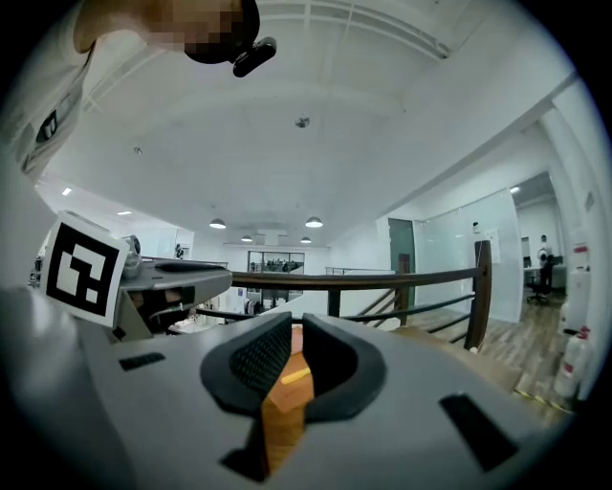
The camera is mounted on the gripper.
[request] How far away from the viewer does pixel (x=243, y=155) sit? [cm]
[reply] Maybe 271.2 centimeters.
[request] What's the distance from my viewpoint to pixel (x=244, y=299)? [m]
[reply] I'd estimate 6.921 meters.
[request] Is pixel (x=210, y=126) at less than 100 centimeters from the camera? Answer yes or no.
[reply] No.
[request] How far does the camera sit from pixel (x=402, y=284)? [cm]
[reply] That's 67.4 centimeters.
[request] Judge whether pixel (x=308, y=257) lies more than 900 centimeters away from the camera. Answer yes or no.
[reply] No.
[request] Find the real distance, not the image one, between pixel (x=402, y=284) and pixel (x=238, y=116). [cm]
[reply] That's roughly 305.4 centimeters.
